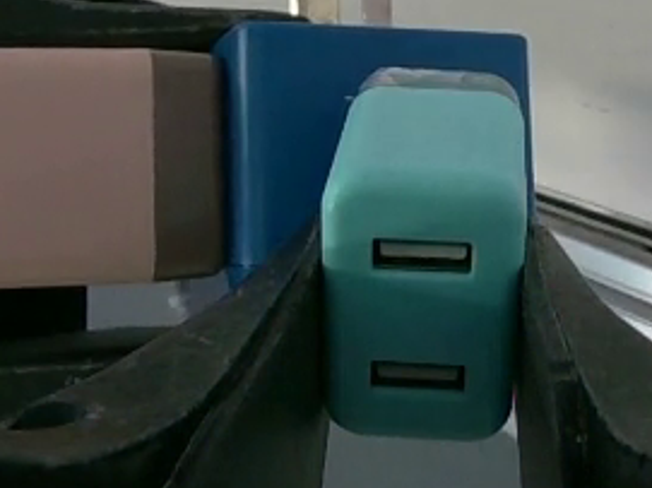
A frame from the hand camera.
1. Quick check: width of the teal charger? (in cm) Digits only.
2.5
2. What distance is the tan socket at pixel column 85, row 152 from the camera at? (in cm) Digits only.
16.2
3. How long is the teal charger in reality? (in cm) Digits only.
5.5
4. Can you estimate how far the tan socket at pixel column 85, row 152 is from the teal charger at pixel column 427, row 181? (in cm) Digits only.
7.4
